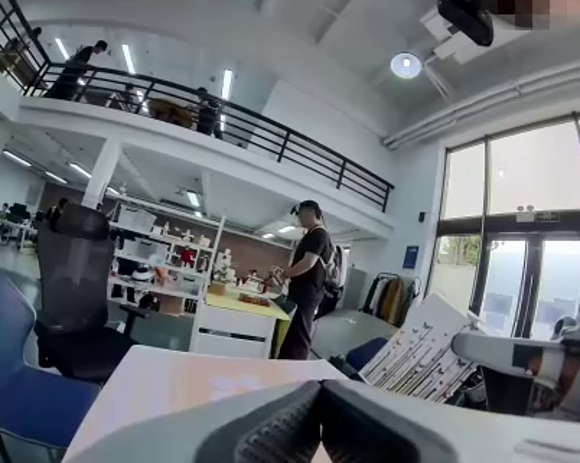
As for point x=349, y=198 and point x=156, y=341, the farther away is point x=349, y=198.
Point x=504, y=147 sits 2.78m from the camera.
From the lens, point x=322, y=329 is about 3.41m away.
Measured in 3D, the distance from point x=142, y=351 to point x=321, y=195 is 3.77m.
Taking depth into account, point x=322, y=329 and point x=504, y=147 are 4.66m apart.
As the crow flies, point x=315, y=126 to point x=156, y=341 is 4.59m.
